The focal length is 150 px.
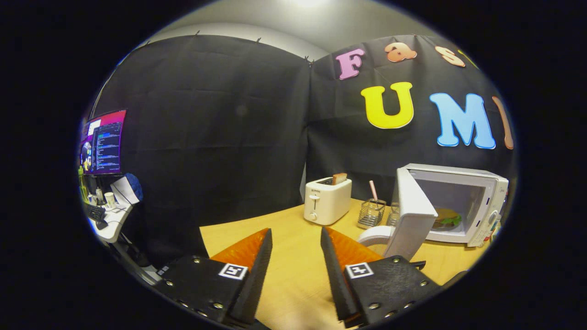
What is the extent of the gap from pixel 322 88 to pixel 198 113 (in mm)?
859

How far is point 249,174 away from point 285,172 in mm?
241

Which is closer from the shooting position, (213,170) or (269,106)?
(213,170)

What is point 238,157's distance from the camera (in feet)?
2.65

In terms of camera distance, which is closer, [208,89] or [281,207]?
[208,89]

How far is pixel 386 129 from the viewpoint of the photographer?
628mm

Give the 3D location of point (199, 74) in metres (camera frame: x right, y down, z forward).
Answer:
(-0.589, -0.664, 0.566)

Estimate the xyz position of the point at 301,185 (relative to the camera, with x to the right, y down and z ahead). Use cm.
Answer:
(3.1, 12.3, 108.0)

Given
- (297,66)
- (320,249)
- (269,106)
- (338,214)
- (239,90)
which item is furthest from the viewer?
(297,66)

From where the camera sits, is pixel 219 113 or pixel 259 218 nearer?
pixel 259 218

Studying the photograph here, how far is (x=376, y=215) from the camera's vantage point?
463 millimetres

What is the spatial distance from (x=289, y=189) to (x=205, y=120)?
0.73m

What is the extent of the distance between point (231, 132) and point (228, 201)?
1.503 feet

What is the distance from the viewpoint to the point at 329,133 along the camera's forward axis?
913mm

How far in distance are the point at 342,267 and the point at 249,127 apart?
0.89 metres

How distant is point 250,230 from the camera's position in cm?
45.1

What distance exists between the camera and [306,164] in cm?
109.1

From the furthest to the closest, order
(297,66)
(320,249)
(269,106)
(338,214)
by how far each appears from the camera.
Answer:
1. (297,66)
2. (269,106)
3. (338,214)
4. (320,249)

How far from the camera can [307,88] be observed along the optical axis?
101.5 centimetres

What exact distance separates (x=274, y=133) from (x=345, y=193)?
61.9 cm

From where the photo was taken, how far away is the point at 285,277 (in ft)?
0.80

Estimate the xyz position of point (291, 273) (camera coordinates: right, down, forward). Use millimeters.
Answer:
(-14, 259, 256)

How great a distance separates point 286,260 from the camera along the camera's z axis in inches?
12.14
